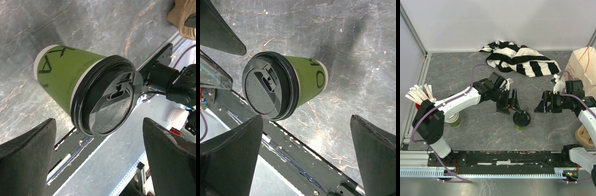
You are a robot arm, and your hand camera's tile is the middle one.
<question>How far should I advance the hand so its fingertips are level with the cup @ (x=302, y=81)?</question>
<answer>Approx. 7.2 cm.</answer>
